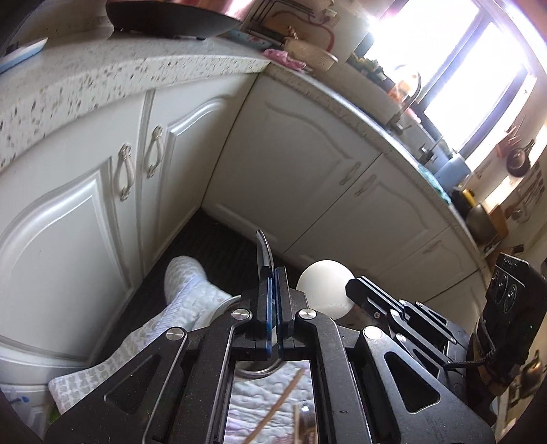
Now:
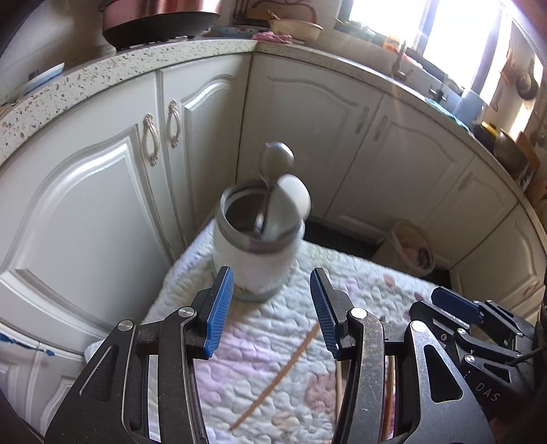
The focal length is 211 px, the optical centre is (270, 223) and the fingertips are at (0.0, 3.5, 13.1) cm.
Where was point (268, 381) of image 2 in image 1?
[239, 443]
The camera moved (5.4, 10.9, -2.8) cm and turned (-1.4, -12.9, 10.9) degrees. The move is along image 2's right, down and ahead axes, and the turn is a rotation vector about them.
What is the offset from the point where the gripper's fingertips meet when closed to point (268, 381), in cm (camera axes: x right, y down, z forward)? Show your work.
Match in image 1: (239, 443)
Lens distortion: too large to triangulate
Estimated depth ≈ 19.8 cm
Right of the camera ≈ -0.2 cm
Down from the camera ≈ 18.6 cm
From the fingertips = (right, down, depth) − fingertips = (-0.2, 18.6, 19.8) − (0.0, 3.5, 13.1) = (-0.2, 15.1, 6.7) cm
Between the fingers? no
